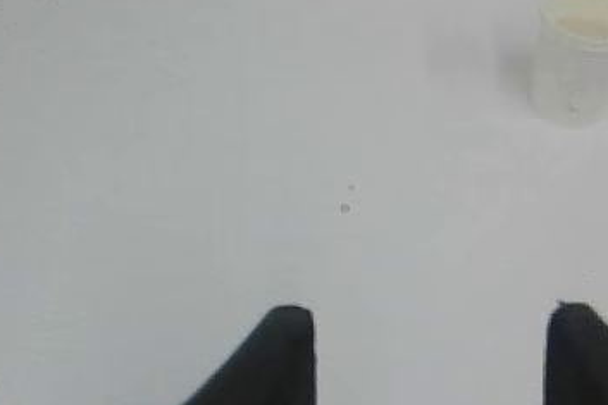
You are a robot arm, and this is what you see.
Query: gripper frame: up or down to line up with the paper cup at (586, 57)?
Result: Down
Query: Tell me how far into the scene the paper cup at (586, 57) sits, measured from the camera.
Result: 46.7 cm
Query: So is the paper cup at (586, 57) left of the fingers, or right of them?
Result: Right
